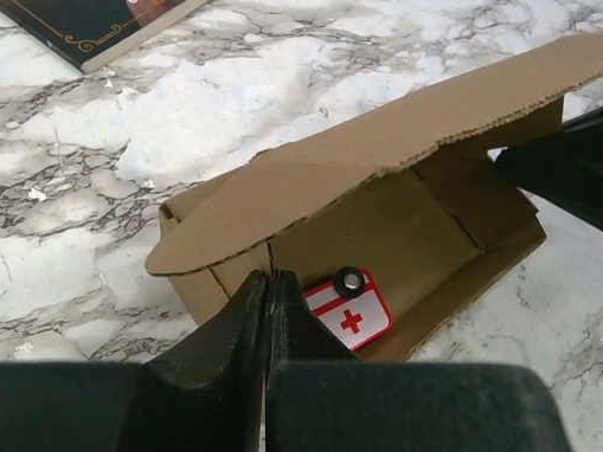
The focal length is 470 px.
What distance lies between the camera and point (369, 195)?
0.283m

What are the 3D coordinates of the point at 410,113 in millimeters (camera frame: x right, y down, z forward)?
(36, -37, 153)

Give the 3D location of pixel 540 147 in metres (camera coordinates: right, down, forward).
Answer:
(0.118, -0.039, 0.229)

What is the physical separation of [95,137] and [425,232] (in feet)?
0.659

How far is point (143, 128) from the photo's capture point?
271 millimetres

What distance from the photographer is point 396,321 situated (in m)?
0.252

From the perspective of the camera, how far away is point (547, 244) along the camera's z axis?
32.4cm

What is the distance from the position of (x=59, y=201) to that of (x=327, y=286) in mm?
143

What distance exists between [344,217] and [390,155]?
6.33 inches

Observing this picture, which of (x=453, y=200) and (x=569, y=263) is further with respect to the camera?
(x=569, y=263)

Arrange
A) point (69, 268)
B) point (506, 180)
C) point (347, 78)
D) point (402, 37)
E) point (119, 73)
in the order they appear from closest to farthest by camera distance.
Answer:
point (69, 268) < point (506, 180) < point (119, 73) < point (347, 78) < point (402, 37)

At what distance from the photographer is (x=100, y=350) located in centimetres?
20.6

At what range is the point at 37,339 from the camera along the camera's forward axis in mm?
201

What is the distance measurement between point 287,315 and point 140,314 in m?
0.139

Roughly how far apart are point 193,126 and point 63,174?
0.262 ft

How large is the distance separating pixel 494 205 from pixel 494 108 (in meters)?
0.153

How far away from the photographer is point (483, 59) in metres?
0.412

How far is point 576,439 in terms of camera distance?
25.6cm

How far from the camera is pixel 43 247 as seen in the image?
0.724ft

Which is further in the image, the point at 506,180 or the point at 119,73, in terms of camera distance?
the point at 119,73

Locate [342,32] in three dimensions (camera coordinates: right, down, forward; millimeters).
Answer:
(33, -155, 371)

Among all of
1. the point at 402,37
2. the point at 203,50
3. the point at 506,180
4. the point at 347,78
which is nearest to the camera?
the point at 506,180
